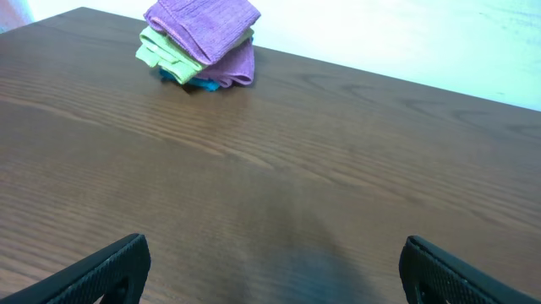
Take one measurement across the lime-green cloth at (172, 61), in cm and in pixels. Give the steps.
Real size ≈ 8.9 cm
Opposite edges: (140, 38), (192, 76)
Size in pixels = √((192 - 140)² + (76 - 38)²) = 64 px
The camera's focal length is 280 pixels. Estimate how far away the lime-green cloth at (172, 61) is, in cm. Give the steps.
Depth = focal length · real size / size in pixels = 280 · 8.9 / 64 = 38.9 cm
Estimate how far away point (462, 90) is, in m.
0.586
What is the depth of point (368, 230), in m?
0.282
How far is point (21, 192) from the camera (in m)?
0.254
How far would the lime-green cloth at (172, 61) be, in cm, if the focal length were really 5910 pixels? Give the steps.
Depth = focal length · real size / size in pixels = 5910 · 8.9 / 64 = 821.9 cm
